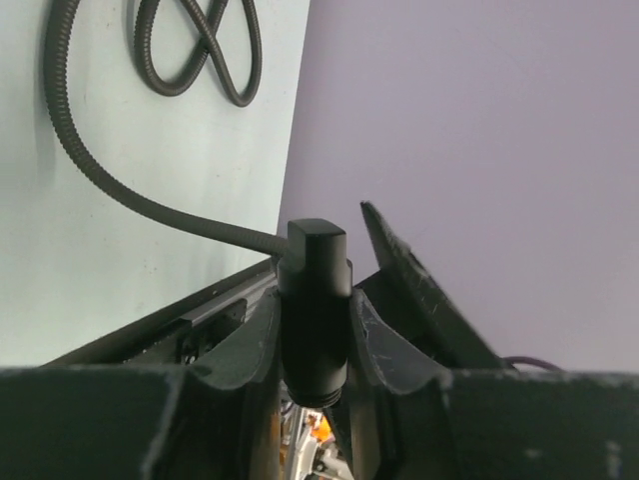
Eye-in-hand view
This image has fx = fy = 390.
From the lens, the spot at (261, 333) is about 4 inches away.
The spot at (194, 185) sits 19 inches from the camera.
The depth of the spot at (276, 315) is 5 inches.
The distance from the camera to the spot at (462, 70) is 30 inches.
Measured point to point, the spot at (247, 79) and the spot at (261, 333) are 21 inches apart.
